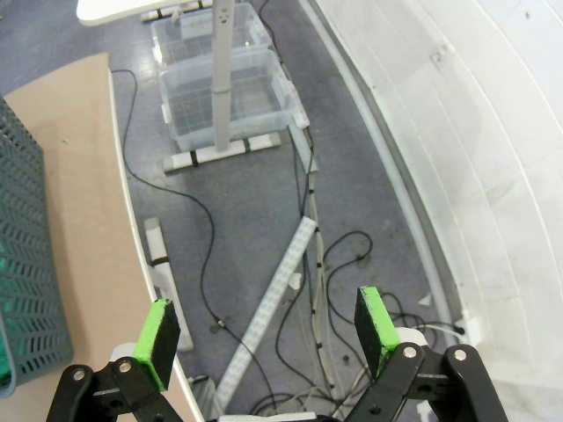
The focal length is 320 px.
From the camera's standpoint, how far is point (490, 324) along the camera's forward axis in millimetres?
1056

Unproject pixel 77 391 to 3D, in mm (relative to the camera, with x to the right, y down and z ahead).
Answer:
(-61, 52, 73)

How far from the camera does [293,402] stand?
1.106 meters

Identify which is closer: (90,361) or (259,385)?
(90,361)

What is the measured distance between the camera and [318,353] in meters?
1.172

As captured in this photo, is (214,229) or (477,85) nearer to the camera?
(477,85)

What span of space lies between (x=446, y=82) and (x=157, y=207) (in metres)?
1.217

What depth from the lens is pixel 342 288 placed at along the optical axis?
125.6 centimetres

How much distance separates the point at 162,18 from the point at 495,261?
205.4 centimetres

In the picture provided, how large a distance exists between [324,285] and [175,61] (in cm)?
123.7

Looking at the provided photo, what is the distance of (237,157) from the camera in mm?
1339

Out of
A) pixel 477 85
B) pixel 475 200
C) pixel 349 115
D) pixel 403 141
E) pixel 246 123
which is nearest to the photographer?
pixel 477 85

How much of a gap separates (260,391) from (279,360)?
147 millimetres

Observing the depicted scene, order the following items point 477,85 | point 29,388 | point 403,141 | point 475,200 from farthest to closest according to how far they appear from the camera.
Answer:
1. point 403,141
2. point 475,200
3. point 477,85
4. point 29,388

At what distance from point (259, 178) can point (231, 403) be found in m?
0.921

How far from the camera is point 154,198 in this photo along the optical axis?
4.073 ft

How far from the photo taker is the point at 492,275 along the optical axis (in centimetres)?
102.0

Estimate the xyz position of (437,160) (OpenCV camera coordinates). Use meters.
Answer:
(0.634, -0.239, 1.177)

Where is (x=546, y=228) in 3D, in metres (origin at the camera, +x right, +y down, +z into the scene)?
(0.814, 0.026, 0.738)

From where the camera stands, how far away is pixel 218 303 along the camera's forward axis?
1.173m

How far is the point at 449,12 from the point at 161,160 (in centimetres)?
127.1

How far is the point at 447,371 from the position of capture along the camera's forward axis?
8.3cm
